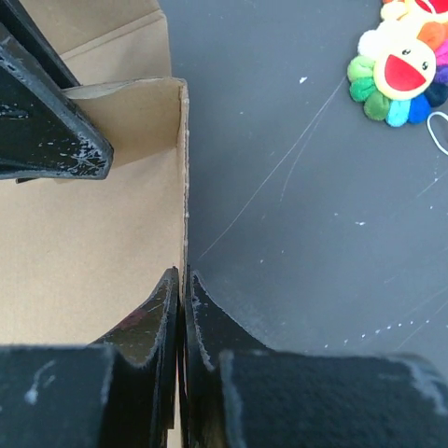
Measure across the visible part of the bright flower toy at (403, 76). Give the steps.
Physical span ≈ 6.2 cm
Edge pixels: (403, 123), (405, 29)
Span in pixels = sqrt((405 - 403)^2 + (123 - 29)^2) = 94 px
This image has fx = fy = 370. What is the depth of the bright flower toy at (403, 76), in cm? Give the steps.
Distance from the camera = focal length * physical span / span in pixels = 370 * 6.2 / 94 = 24.4 cm
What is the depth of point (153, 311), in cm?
9.9
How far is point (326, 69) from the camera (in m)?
0.27
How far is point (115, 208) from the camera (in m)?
0.20
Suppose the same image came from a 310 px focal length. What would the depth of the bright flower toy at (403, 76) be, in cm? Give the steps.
Distance from the camera = focal length * physical span / span in pixels = 310 * 6.2 / 94 = 20.4 cm
